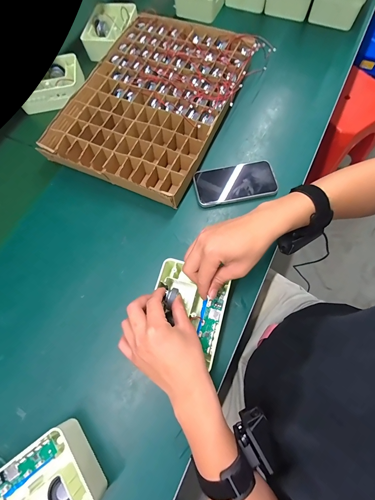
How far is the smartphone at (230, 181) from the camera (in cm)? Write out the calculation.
Opposite edges: (195, 190), (274, 176)
Real size across the line of sight ≈ 14.9 cm
Size in pixels = sqrt((274 - 195)^2 + (190 - 176)^2) = 80 px
Focal length ≈ 250 px
Depth = focal length * real size / size in pixels = 250 * 14.9 / 80 = 46.6 cm
